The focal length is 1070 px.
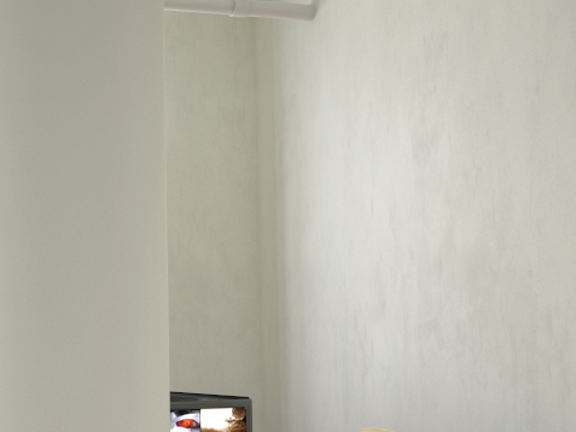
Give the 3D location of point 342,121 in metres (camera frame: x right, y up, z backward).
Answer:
(0.38, 0.71, -8.38)

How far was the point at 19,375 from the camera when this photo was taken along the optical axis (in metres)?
1.92

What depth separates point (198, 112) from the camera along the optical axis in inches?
370

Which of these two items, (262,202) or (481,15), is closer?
(481,15)

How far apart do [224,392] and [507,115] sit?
376 centimetres

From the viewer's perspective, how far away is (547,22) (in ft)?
21.2

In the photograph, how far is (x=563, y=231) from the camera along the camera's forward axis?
631cm

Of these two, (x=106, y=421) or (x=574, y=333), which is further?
(x=574, y=333)

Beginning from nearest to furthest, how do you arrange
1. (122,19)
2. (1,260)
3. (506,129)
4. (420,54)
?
(1,260) → (122,19) → (506,129) → (420,54)

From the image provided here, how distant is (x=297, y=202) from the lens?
896 cm

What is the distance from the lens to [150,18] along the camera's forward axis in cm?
215

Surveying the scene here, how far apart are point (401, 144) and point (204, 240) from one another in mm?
2304

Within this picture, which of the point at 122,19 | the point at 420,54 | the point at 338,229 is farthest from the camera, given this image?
the point at 338,229

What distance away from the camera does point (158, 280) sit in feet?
6.97

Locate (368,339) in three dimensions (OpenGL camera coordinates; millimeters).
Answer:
(557, -893, -7986)

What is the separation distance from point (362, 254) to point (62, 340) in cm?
621

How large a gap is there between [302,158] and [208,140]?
38.0 inches

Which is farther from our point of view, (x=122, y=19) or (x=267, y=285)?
(x=267, y=285)

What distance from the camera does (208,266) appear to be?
932 centimetres

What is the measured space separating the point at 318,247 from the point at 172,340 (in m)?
1.51

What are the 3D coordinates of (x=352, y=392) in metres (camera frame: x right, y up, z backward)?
(0.45, -1.31, -8.16)

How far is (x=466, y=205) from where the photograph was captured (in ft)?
23.1

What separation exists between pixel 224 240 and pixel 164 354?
7268 mm
